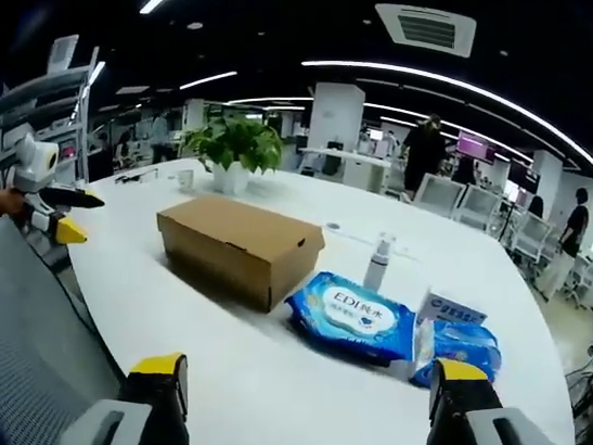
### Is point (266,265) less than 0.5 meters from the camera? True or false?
true

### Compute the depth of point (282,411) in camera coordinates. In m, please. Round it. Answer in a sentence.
From where the picture was taken, point (282,411) is about 0.18 meters away.

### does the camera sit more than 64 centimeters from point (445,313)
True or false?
false

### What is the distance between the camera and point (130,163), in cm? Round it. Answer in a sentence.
The z-distance from the camera to point (130,163) is 442 centimeters.

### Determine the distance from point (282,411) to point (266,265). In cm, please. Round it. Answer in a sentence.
Going straight from point (282,411) to point (266,265) covers 18 centimeters.

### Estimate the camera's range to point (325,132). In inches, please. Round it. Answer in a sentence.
The range from the camera to point (325,132) is 219 inches.

